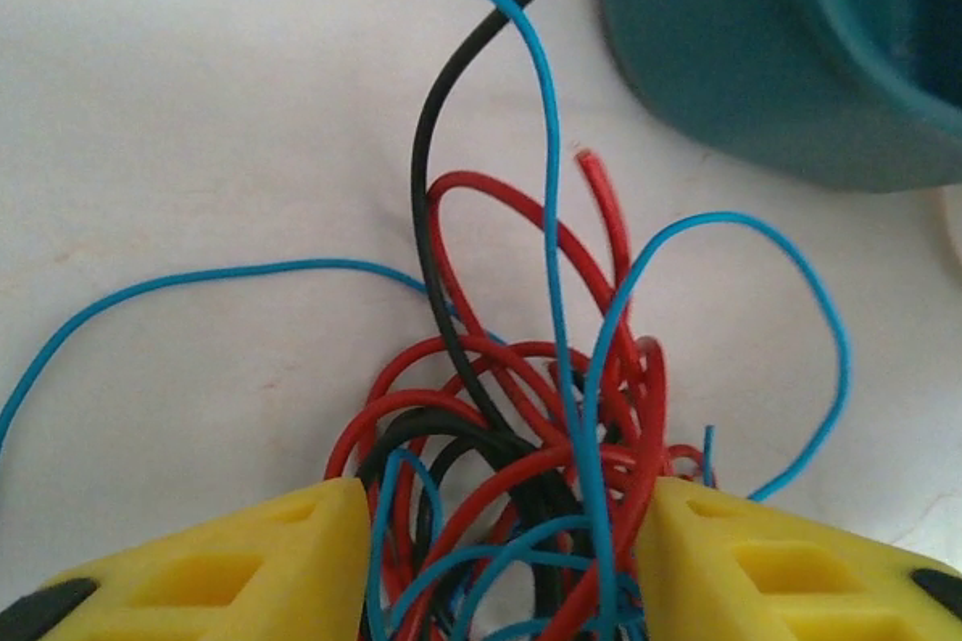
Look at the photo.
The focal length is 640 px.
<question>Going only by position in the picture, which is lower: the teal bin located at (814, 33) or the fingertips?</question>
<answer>the fingertips</answer>
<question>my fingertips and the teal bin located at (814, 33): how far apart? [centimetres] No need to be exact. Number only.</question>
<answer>10</answer>
